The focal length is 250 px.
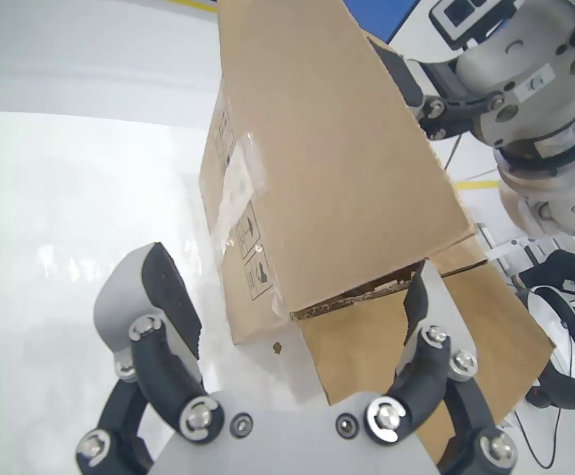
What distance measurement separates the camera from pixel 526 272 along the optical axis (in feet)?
6.057

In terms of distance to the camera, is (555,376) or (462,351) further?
(555,376)

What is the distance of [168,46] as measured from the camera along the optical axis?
139.7 cm

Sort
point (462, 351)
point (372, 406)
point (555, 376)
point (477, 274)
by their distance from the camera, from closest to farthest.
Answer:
1. point (372, 406)
2. point (462, 351)
3. point (477, 274)
4. point (555, 376)

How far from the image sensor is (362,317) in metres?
0.182

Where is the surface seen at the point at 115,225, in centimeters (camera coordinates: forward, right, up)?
(29.7, -20.4, 1.5)

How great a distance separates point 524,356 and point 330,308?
8.33 inches

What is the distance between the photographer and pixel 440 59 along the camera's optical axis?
9.461 ft

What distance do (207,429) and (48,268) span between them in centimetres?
30.4

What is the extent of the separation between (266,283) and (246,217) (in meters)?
0.060

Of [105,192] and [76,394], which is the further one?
[105,192]

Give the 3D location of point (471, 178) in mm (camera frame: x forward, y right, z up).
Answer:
(2448, 1846, 596)

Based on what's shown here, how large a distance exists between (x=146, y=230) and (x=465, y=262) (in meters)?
0.391

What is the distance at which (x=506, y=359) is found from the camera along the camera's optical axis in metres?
0.207

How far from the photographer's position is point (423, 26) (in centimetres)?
245.5

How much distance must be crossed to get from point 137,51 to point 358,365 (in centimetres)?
173.2

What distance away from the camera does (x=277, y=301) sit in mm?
180

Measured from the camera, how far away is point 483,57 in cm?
12.5

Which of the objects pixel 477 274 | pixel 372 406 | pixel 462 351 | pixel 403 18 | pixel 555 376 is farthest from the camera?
pixel 403 18

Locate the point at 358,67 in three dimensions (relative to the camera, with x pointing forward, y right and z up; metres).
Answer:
(0.113, 0.032, 0.077)

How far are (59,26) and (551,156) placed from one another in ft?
6.101

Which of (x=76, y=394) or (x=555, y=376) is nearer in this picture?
(x=76, y=394)

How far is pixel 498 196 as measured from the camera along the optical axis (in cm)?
253.5
